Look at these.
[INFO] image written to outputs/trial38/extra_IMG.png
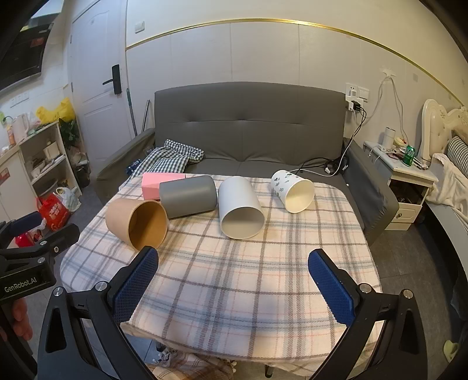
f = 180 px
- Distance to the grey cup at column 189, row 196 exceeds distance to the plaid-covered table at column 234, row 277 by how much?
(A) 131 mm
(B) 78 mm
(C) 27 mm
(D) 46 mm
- (B) 78 mm
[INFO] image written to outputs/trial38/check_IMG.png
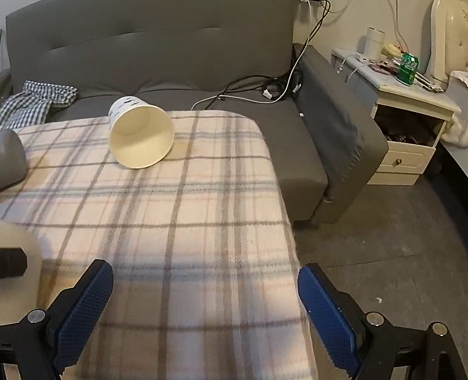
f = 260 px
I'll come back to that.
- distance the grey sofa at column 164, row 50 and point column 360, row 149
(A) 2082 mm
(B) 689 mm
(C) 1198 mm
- (B) 689 mm
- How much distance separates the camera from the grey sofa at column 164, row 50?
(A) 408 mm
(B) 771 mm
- (B) 771 mm
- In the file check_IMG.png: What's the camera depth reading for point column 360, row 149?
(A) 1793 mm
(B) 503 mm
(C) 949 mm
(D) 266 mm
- (B) 503 mm
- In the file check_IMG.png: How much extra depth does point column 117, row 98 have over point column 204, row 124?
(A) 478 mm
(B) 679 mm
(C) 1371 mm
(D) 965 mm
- (A) 478 mm
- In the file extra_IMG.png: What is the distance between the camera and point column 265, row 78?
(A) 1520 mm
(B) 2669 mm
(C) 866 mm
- (C) 866 mm
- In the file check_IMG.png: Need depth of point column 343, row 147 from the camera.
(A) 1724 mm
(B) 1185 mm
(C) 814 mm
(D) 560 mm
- (D) 560 mm
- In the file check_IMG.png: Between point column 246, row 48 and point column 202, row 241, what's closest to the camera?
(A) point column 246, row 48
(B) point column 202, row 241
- (B) point column 202, row 241
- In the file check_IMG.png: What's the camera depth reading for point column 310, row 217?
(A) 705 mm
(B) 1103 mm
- (A) 705 mm
